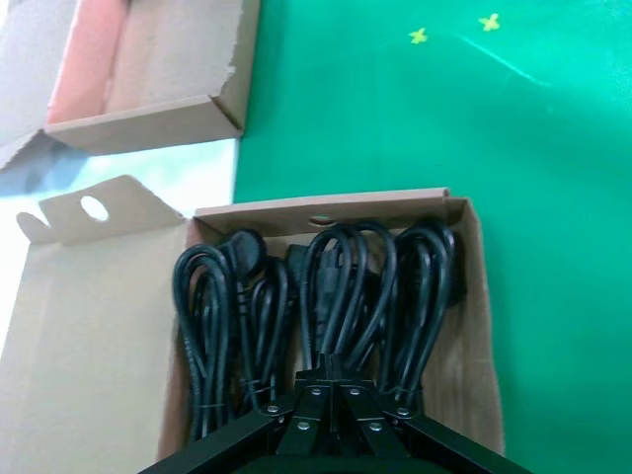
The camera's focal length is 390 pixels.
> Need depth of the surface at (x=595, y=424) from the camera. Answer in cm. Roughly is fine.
20cm.
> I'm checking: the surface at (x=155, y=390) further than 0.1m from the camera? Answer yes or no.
Yes.
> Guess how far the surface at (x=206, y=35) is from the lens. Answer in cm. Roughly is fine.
37cm.
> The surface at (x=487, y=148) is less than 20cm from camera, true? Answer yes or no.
No.
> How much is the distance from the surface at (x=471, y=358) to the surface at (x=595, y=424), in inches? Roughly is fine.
3in.
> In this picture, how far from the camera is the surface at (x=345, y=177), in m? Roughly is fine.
0.29m.
